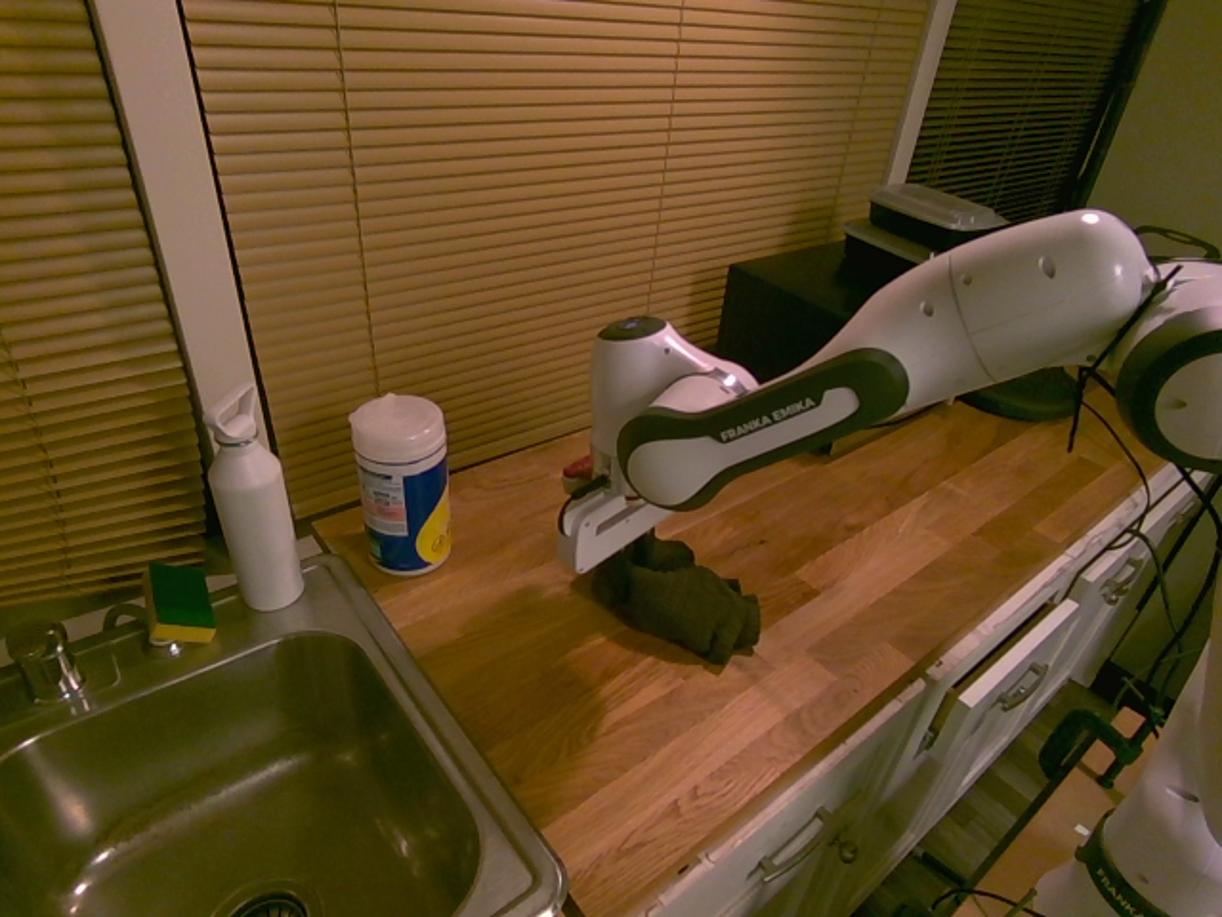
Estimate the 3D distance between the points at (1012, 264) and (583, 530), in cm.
45.2
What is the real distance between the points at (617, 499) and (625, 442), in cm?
14.4
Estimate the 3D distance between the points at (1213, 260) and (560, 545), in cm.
60.0
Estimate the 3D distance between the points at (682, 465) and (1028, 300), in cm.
28.1
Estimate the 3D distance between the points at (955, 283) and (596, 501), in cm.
40.0
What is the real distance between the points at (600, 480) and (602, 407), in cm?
8.4
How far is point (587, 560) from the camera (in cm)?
81.4
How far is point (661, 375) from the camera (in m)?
0.739
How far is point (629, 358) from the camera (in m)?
0.726
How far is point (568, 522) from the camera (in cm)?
79.0
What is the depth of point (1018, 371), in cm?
57.2
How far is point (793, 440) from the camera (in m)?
0.612
